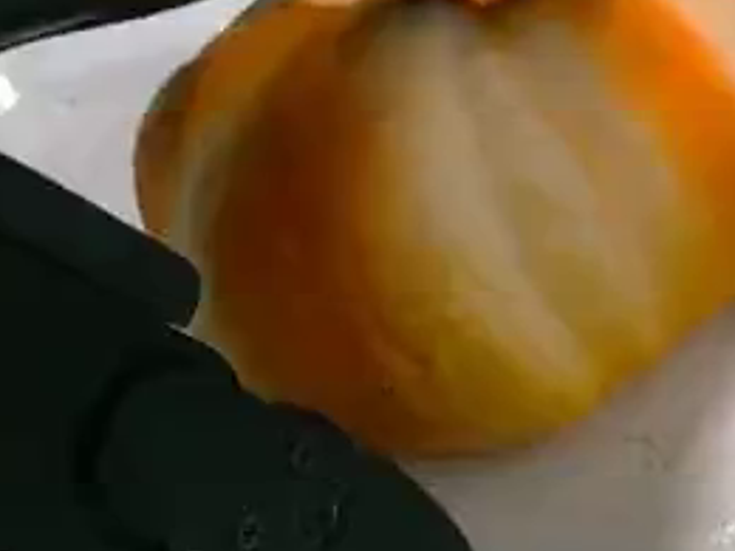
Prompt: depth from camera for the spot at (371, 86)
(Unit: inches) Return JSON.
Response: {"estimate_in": 5.5}

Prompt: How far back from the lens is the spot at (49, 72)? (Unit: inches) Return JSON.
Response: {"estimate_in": 10.8}

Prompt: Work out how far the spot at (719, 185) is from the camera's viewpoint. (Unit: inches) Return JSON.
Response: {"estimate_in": 5.6}

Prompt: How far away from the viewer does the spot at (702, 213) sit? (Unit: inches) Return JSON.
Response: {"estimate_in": 5.6}

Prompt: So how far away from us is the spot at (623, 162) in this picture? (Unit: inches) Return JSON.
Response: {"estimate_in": 5.5}

